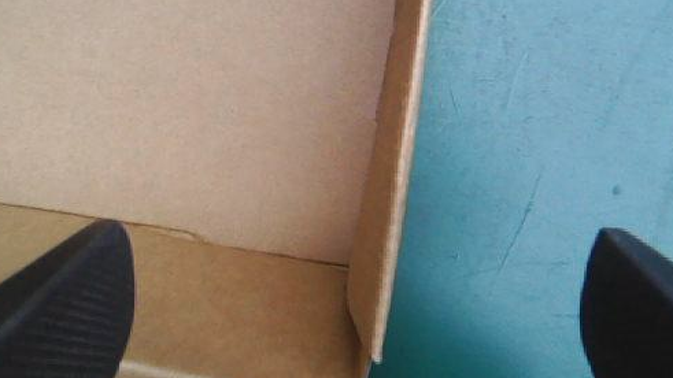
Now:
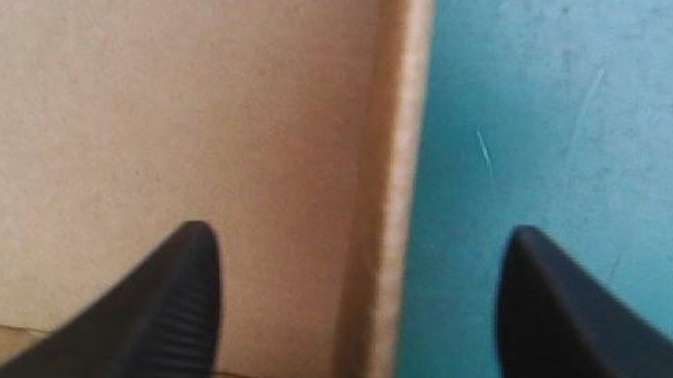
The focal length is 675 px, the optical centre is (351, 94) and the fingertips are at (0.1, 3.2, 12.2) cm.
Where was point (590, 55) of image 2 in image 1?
[518, 44]
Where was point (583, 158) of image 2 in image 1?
[516, 110]
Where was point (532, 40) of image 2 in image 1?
[484, 34]
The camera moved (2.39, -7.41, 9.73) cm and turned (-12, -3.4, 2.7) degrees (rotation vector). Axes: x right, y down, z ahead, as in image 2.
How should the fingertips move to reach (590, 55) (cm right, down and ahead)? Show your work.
In image 1: (518, 44)
Lens distortion: small
Without the rotation = (518, 44) rotated by (12, 3.4, -2.7) degrees = (563, -114)
Disparity in y = -114 - 55 = -169 px
Pixels from centre = -114 - 94 = -208 px
Depth = (focal length * move down - pixels from centre * move ahead) / disparity = (675 * (-7.41) - (-208) * 9.73) / (-169) = (-5001.75 - (-2023.84)) / (-169) = -2977.91 / (-169) = 17.6 cm
Right of the camera = (x - centre x) * depth / focal length = (590 - 351) * 17.6 / 675 = 6.2 cm
Down from the camera = (y - centre y) * depth / focal length = (55 - 94) * 17.6 / 675 = -1.0 cm
From the fingertips = (right, down, depth) - fingertips = (6.2, -1.0, 17.6) - (0.1, 3.2, 12.2) = (6.1, -4.2, 5.4) cm
If I closed now, would that point be between the fingertips? no
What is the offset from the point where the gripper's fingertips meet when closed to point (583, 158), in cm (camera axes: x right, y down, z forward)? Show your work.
In image 1: (516, 110)
Lens distortion: small
Without the rotation = (516, 110) rotated by (12, 3.4, -2.7) degrees = (560, -43)
Disparity in y = -43 - 158 = -201 px
Pixels from centre = -43 - 94 = -137 px
Depth = (focal length * move down - pixels from centre * move ahead) / disparity = (675 * (-7.41) - (-137) * 9.73) / (-201) = (-5001.75 - (-1333.01)) / (-201) = -3668.74 / (-201) = 18.3 cm
Right of the camera = (x - centre x) * depth / focal length = (583 - 351) * 18.3 / 675 = 6.3 cm
Down from the camera = (y - centre y) * depth / focal length = (158 - 94) * 18.3 / 675 = 1.7 cm
From the fingertips = (right, down, depth) - fingertips = (6.3, 1.7, 18.3) - (0.1, 3.2, 12.2) = (6.2, -1.5, 6.1) cm
If I closed now, would that point be between the fingertips? no
